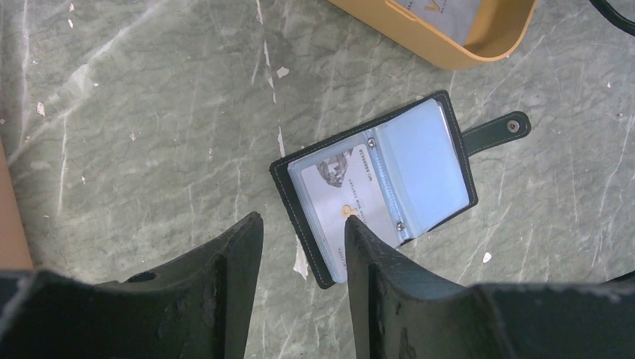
### Give me the range from the camera to point (358, 228).
12.0 centimetres

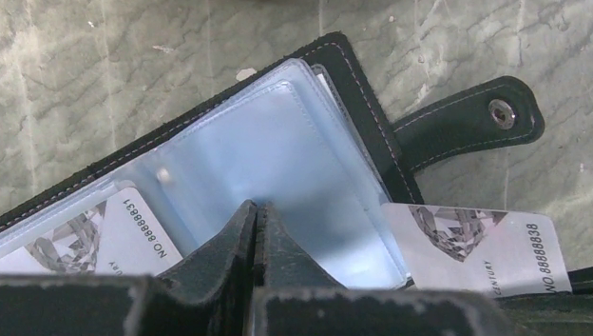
### Give me the range from the camera to point (201, 103).
14.3 centimetres

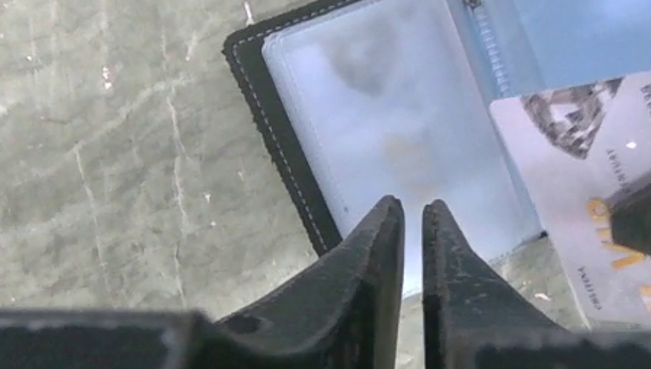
### Give me the range from the camera to point (432, 224).
12.0 centimetres

